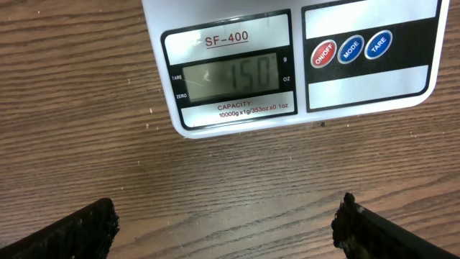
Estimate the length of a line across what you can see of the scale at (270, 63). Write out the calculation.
Physical size ≈ 15.3 cm
Edge pixels: (158, 69), (438, 69)
Apparent size = 438 - 158 = 280 px
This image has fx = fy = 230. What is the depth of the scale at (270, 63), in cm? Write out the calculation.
Distance = focal length × physical size / apparent size = 230 × 15.3 / 280 = 12.6 cm
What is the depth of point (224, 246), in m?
0.178
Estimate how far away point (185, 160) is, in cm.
16.1
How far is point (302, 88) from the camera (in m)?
0.131
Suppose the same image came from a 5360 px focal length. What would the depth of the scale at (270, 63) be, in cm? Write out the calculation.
Distance = focal length × physical size / apparent size = 5360 × 15.3 / 280 = 292.9 cm
